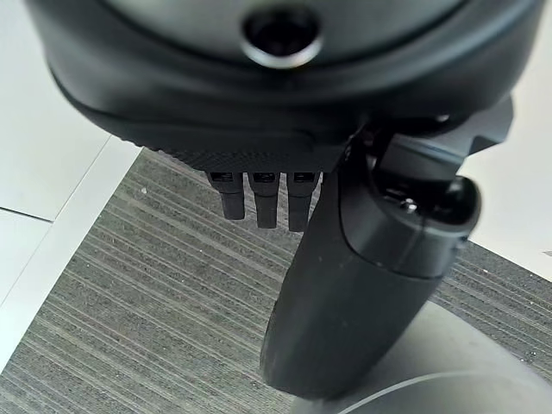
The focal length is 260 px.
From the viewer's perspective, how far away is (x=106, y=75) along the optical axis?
0.165ft

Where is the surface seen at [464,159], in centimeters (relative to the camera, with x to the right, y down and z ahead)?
(4.1, -1.4, 6.1)

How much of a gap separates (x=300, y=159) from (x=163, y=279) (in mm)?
478

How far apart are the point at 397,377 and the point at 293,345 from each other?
42 mm

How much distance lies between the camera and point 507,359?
106 mm

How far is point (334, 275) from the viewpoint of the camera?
0.252ft

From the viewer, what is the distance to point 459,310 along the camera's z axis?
1.695 ft

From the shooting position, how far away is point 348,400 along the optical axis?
0.358ft

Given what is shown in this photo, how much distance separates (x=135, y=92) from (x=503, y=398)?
5.45 inches

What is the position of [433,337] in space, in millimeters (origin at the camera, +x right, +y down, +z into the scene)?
(60, 50, 109)

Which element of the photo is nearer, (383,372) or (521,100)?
(383,372)

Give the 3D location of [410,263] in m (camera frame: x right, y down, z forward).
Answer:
(0.031, 0.012, 0.066)

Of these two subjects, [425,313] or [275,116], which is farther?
[425,313]

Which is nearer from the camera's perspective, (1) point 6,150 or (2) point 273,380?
(2) point 273,380

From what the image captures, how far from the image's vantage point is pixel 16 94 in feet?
1.181

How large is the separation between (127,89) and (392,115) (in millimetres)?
55

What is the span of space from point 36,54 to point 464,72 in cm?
53.0

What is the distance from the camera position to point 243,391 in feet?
1.447

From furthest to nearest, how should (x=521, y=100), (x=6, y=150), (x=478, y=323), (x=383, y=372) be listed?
(x=478, y=323)
(x=6, y=150)
(x=521, y=100)
(x=383, y=372)

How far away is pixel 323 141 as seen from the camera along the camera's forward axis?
0.208 ft

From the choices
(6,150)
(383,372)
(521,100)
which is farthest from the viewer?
(6,150)

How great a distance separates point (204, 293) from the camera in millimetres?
467

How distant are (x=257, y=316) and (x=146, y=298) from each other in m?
0.201
